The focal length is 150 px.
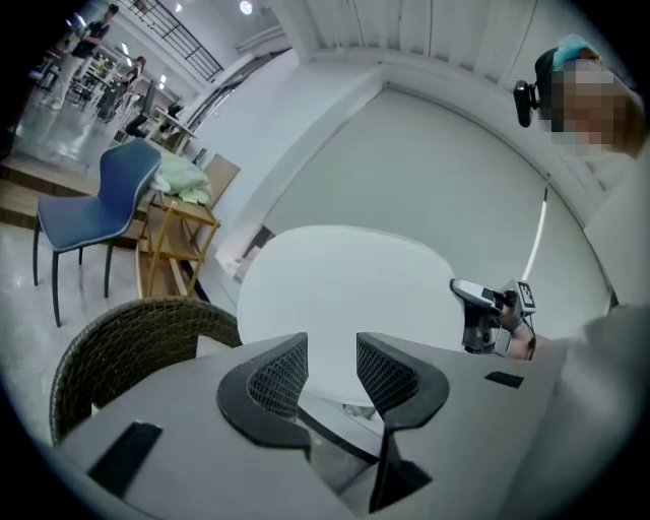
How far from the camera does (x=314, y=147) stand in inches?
39.36

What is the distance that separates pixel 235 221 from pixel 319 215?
0.568 m

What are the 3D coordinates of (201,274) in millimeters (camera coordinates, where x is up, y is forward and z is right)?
(-126, 986, -978)

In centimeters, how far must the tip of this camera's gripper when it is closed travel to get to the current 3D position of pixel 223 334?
38.2

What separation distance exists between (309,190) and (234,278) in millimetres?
774

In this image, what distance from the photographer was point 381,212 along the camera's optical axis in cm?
86.8

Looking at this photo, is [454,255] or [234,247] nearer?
[454,255]

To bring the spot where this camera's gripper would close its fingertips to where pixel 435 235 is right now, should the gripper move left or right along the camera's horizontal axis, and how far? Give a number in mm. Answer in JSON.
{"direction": "right", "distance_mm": 602}

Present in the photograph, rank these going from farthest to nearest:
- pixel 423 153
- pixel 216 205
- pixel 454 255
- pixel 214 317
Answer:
1. pixel 216 205
2. pixel 423 153
3. pixel 454 255
4. pixel 214 317

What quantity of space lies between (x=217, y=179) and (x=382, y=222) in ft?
4.418

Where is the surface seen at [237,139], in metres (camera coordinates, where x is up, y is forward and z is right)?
(1.095, 1.077, -0.837)

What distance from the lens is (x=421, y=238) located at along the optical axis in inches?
31.04

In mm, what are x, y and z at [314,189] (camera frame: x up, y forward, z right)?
(479, 1006, -96)

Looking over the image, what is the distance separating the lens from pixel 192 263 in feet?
3.409

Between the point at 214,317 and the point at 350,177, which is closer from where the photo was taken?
the point at 214,317

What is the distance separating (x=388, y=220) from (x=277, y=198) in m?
0.796

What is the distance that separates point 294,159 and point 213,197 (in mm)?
715

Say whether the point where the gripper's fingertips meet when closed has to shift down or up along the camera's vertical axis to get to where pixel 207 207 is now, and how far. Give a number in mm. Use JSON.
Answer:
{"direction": "up", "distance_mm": 355}

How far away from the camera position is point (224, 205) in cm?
97.9

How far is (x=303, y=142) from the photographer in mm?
906

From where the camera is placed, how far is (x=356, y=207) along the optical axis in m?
0.912

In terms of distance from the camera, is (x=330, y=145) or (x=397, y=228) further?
(x=330, y=145)

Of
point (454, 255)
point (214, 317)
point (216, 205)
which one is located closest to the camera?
point (214, 317)

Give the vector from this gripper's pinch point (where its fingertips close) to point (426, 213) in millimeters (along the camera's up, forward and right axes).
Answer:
(316, 683, 565)

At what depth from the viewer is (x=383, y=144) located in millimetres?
906

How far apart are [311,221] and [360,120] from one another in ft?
3.134

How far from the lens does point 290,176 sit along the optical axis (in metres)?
1.032
